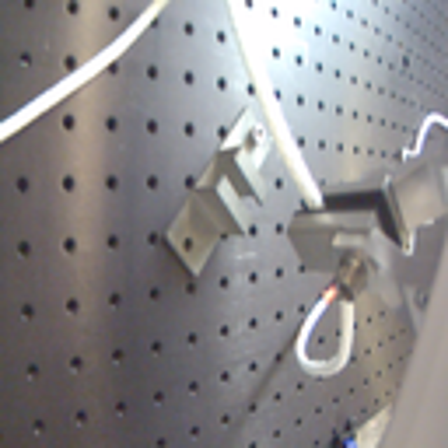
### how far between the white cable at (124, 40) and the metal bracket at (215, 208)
91 millimeters.

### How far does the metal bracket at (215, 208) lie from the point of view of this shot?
218 millimeters.

